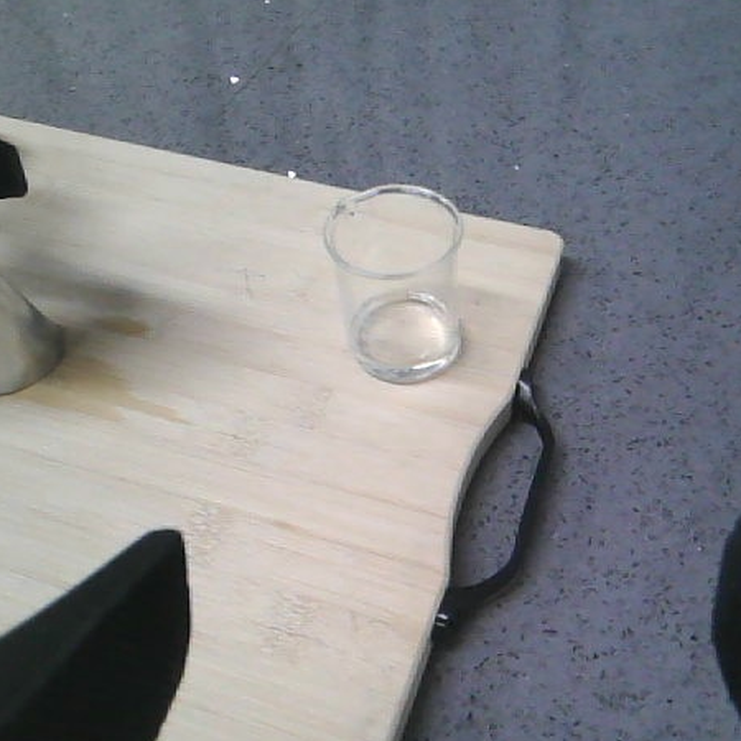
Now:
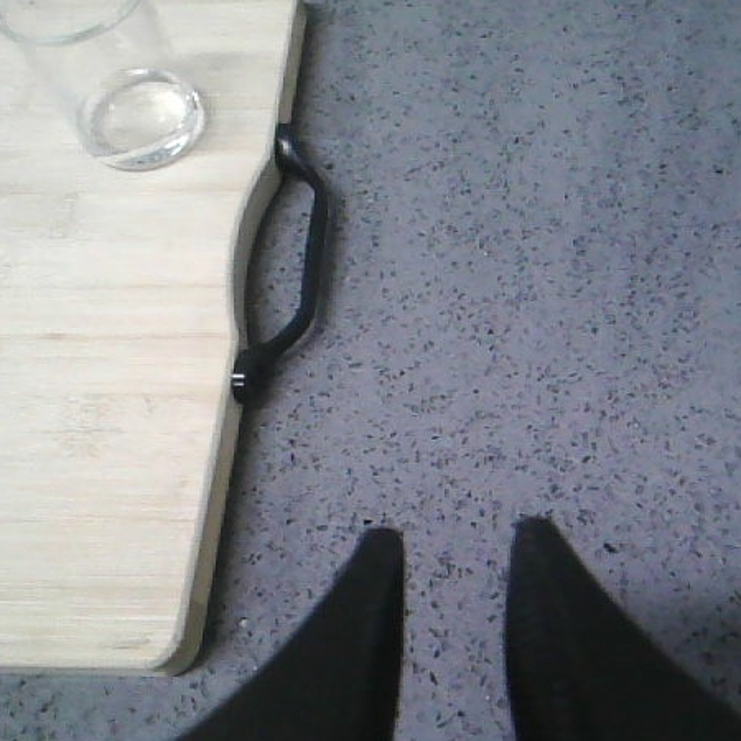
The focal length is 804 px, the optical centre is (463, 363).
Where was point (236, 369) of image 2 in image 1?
[441, 608]
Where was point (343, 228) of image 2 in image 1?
[560, 481]
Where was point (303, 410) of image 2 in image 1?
[490, 667]
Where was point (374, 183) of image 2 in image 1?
[597, 444]
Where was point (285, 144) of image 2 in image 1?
[526, 389]
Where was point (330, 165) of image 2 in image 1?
[557, 414]
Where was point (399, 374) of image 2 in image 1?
[592, 656]
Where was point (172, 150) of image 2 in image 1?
[424, 371]
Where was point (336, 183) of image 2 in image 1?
[560, 434]
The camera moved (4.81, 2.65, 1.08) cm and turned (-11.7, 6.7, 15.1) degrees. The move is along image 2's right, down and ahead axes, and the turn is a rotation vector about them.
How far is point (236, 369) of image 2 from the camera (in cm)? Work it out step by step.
Same point in image 1: (441, 608)
Lens distortion: small
Without the rotation = (441, 608) rotated by (11.7, -6.7, -15.1) degrees = (391, 449)
Shift in x = 391 − 236 = 155 px
Pixels from centre = 391 − 463 = -72 px
Depth = (focal length × move right − pixels from centre × move ahead) / shift = (804 × 4.81 − (-72) × 1.08) / 155 = (3867.24 − (-77.76)) / 155 = 3945 / 155 = 25.5 cm
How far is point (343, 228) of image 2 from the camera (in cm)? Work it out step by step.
Same point in image 1: (560, 481)
Lens distortion: small
Without the rotation = (560, 481) rotated by (11.7, -6.7, -15.1) degrees = (471, 301)
Shift in x = 471 − 343 = 128 px
Pixels from centre = 471 − 463 = 8 px
Depth = (focal length × move right − pixels from centre × move ahead) / shift = (804 × 4.81 − 8 × 1.08) / 128 = (3867.24 − 8.64) / 128 = 3858.6 / 128 = 30.1 cm
